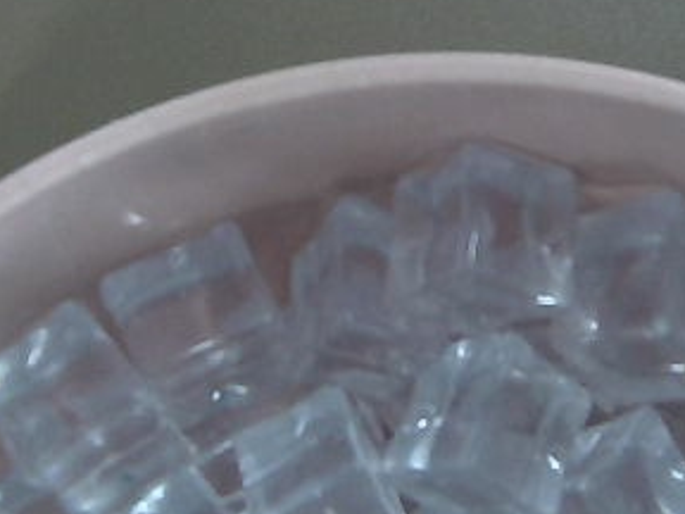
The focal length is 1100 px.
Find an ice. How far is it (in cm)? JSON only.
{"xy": [493, 420], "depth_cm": 16.9}
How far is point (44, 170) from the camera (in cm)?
12.7
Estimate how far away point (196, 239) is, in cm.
16.7
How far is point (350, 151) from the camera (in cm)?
14.9
